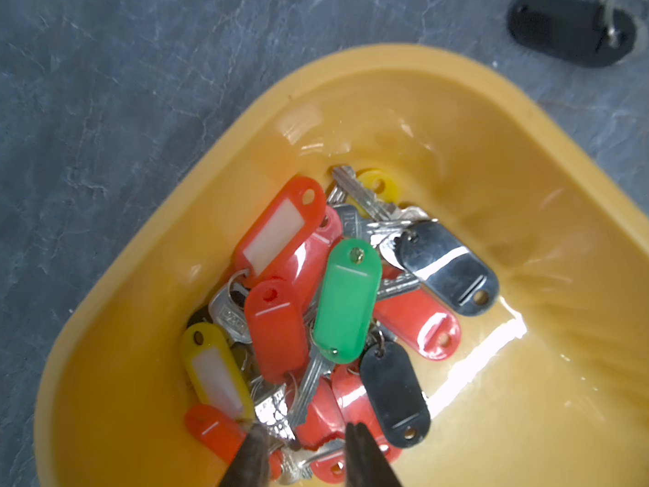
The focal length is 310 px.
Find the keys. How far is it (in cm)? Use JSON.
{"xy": [341, 309], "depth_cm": 12.2}
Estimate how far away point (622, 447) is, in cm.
13.3
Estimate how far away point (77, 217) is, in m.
0.151
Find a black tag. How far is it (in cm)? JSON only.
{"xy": [569, 27], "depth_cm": 12.8}
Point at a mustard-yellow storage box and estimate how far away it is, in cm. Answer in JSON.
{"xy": [392, 59], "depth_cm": 7.3}
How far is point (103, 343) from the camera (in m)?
0.095
